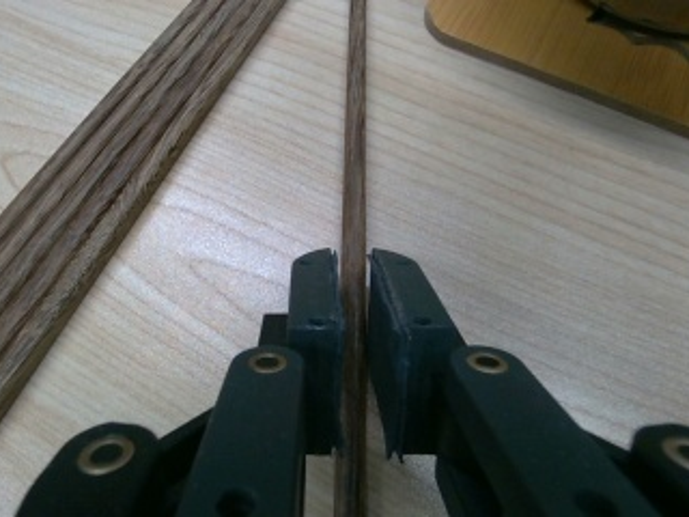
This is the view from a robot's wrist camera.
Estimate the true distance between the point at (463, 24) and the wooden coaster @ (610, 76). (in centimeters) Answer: roughly 4.5 centimeters
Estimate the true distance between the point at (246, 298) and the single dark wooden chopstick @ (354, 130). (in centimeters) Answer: roughly 5.7 centimeters
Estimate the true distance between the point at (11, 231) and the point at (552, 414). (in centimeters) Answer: roughly 13.0 centimeters
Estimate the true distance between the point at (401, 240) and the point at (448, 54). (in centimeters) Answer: roughly 6.4 centimeters
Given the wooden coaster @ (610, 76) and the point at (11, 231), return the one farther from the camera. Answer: the wooden coaster @ (610, 76)
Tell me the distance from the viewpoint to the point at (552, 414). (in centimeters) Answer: roughly 5.9 centimeters
